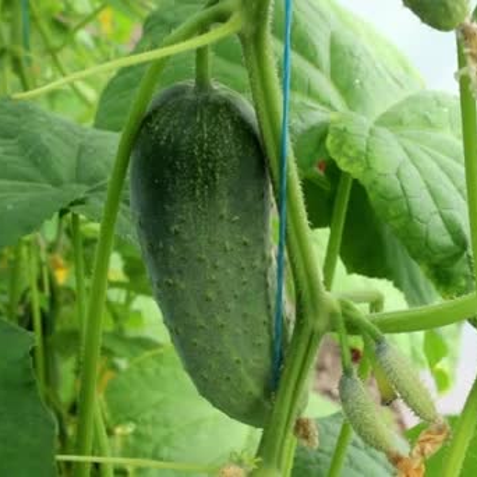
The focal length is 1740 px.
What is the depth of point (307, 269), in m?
0.593
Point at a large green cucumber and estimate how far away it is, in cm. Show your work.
Position in the image: (209, 240)
Endpoints: (184, 84), (237, 419)
Span in the image = sqrt((237 - 184)^2 + (419 - 84)^2) = 339 px
True span ≈ 12.0 cm
Depth = focal length * true span / span in the image = 1740 * 12.0 / 339 = 61.6 cm
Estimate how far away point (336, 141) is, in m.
0.736
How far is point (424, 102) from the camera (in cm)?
80.8
